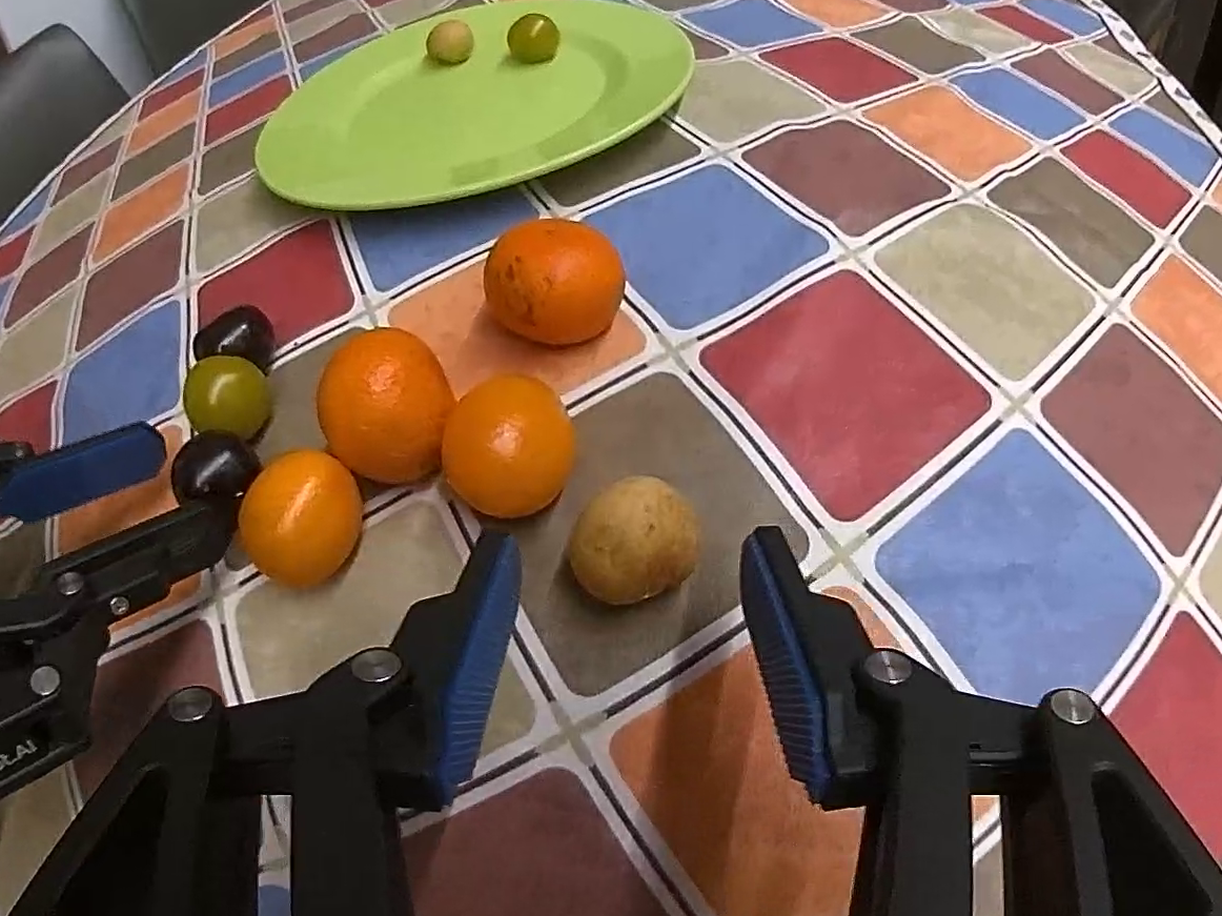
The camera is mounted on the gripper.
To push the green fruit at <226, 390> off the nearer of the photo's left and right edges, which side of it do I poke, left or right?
Right
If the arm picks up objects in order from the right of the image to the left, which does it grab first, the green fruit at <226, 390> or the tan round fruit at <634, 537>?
The tan round fruit
